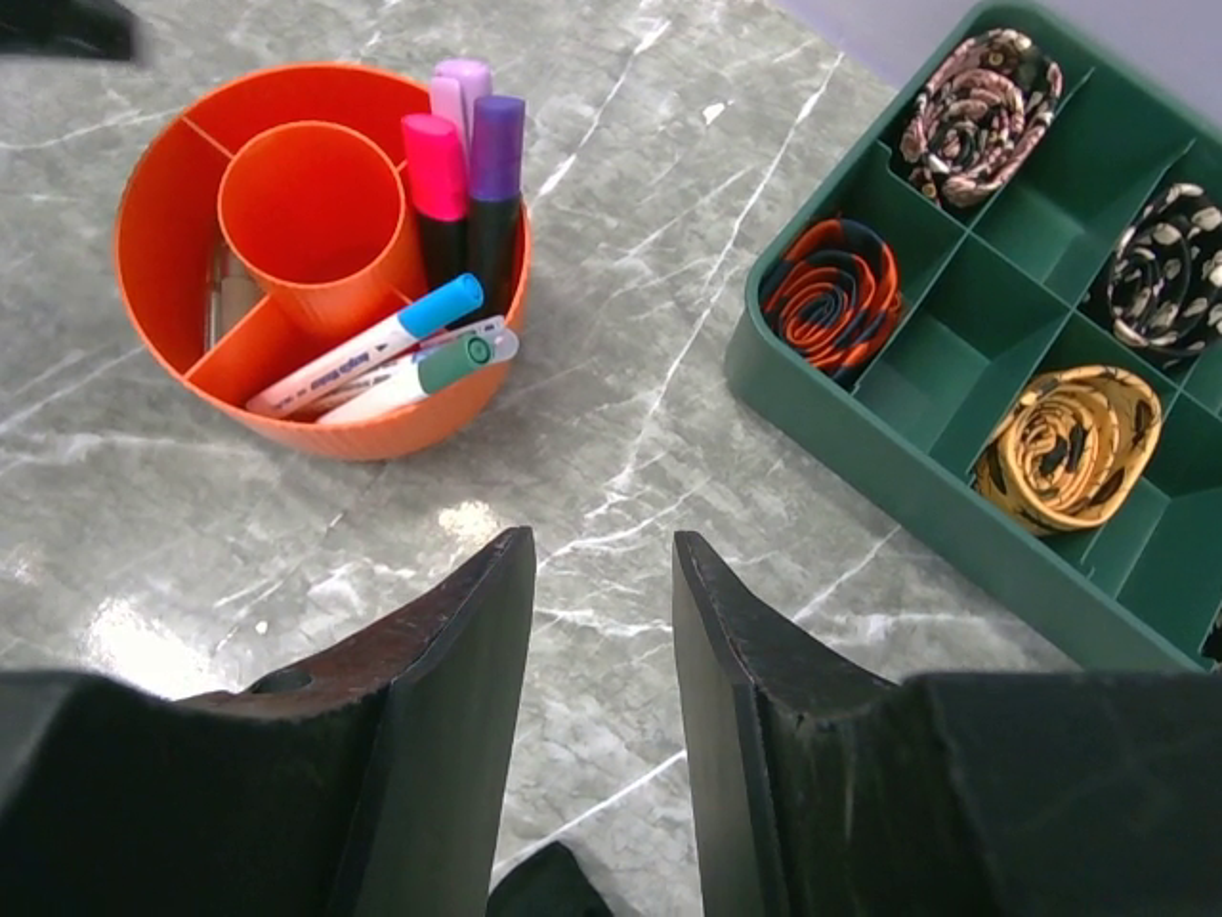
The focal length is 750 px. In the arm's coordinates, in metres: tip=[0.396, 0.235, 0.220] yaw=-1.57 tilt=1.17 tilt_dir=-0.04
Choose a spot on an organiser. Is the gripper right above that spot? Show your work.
Organiser: at (316, 211)
Going straight down, the gripper lands at: (572, 622)
Error right in the image ≈ -0.105 m
Error up in the image ≈ 0.146 m
Image right, in the arm's axes = (cos(yaw), sin(yaw)) = (cos(-1.57), sin(-1.57)) = (0.001, -1.000)
Image up, in the arm's axes = (-sin(yaw), cos(yaw)) = (1.000, 0.001)
Move = error right × image right + error up × image up = -0.105 × (0.001, -1.000) + 0.146 × (1.000, 0.001) = (0.146, 0.105) m
Goal = tip + move = (0.396, 0.235) + (0.146, 0.105) = (0.542, 0.340) m
Length of the move = √(0.146² + 0.105²) = 0.180 m
Lined up (within 0.02 m)? 0.180 ≥ 0.02, so no
